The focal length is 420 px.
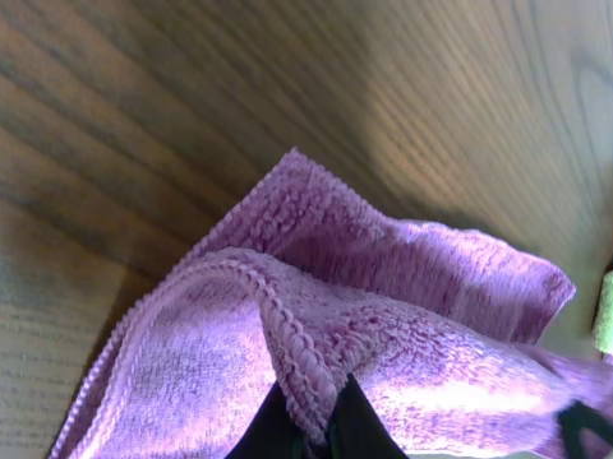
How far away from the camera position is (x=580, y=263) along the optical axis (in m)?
0.370

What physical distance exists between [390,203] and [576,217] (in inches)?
9.38

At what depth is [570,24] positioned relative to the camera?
0.254 meters

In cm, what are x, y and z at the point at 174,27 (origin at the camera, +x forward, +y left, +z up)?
(11.4, 3.6, 5.6)

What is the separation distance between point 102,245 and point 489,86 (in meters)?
0.198

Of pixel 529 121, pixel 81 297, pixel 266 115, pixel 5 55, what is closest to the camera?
pixel 5 55

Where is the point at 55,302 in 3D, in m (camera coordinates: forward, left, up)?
(0.111, 0.068, -0.020)

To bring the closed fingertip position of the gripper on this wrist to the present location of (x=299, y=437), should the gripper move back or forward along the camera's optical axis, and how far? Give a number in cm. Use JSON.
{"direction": "back", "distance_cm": 2.9}

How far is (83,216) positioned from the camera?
11.1 cm

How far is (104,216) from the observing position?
114 millimetres

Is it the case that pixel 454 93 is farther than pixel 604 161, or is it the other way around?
pixel 604 161

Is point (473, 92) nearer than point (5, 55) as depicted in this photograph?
No

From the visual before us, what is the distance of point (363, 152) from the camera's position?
0.554 ft

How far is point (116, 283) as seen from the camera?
12.0cm

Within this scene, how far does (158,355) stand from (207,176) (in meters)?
0.057

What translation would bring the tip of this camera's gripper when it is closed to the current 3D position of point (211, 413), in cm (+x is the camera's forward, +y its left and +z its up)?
(4.6, 3.2, -2.9)

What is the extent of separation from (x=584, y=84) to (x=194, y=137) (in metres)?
0.291

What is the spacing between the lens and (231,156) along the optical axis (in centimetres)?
13.4

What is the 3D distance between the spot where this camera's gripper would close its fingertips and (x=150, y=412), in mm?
65

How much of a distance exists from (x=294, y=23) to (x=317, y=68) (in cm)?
1.7

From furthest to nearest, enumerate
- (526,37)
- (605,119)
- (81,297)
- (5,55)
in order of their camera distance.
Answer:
(605,119), (526,37), (81,297), (5,55)

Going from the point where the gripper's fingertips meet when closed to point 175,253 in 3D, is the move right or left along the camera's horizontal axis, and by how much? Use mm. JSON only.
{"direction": "left", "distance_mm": 40}

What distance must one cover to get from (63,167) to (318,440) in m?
0.090

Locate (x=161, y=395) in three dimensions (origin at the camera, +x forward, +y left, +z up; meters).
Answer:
(0.131, 0.046, -0.053)

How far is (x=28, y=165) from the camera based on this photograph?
101 mm

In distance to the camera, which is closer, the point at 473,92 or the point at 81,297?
the point at 81,297

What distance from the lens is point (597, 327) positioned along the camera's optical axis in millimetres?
427
